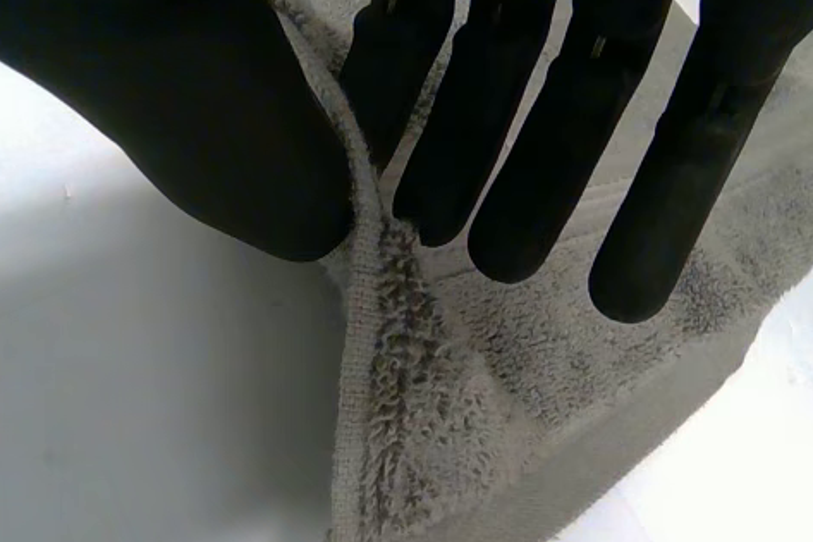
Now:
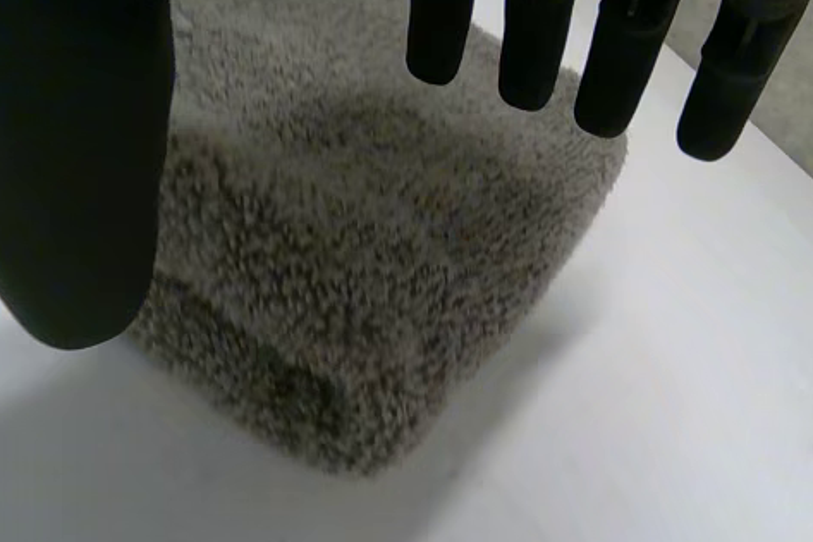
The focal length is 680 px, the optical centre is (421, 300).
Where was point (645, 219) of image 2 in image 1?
hidden
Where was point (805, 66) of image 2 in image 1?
out of view
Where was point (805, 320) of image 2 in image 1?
out of view
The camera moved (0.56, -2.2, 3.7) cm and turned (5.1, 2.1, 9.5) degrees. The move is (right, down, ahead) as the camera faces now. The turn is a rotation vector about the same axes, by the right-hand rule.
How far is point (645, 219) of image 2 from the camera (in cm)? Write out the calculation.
Same point in image 1: hidden, so can't triangulate
Depth ≈ 31.2 cm
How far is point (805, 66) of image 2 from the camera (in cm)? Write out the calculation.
Same point in image 1: out of view, so can't triangulate
Depth ≈ 55.8 cm
